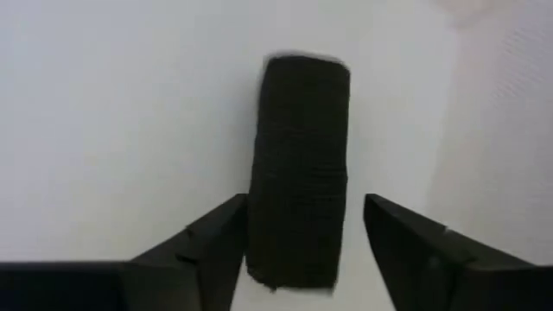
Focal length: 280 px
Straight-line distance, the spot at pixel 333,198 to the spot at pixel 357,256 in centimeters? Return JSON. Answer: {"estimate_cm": 8.8}
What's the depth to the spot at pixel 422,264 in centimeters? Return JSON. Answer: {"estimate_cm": 6.8}
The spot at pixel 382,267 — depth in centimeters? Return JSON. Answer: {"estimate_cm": 9.0}
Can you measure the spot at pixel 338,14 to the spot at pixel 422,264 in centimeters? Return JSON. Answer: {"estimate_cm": 15.1}
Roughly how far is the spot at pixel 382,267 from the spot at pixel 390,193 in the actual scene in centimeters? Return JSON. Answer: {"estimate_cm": 9.6}
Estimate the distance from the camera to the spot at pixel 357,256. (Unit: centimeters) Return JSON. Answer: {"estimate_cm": 17.2}
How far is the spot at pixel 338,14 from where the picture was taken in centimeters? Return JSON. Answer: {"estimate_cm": 16.9}
